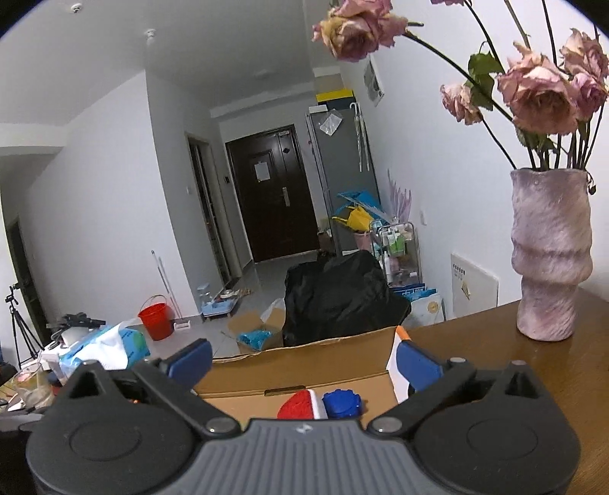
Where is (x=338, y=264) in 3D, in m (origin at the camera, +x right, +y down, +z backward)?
(0.164, -0.052, -1.416)

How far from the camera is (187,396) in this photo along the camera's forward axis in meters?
0.066

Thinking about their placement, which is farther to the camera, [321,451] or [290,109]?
[290,109]

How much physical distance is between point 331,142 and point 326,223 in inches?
75.71

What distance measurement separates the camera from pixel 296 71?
10.326 ft

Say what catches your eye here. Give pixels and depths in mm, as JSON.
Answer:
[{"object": "red brush", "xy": [299, 406], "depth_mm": 269}, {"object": "blue lid", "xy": [343, 404], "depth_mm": 295}]

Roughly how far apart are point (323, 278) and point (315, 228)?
128.02 inches

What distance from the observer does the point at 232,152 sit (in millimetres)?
4236

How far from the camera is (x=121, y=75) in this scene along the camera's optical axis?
1.828 metres

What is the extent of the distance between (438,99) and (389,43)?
41.90 inches

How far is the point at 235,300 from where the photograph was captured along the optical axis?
286.1 centimetres

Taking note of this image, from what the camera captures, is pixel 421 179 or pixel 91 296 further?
pixel 91 296

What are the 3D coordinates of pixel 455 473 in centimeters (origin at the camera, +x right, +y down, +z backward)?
(2.8, 3.6, -3.7)

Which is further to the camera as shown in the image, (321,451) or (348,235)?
(348,235)

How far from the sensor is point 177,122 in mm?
2706

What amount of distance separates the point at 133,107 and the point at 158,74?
51.6 centimetres

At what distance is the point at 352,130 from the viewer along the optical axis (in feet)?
8.309

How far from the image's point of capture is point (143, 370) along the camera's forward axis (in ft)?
0.249
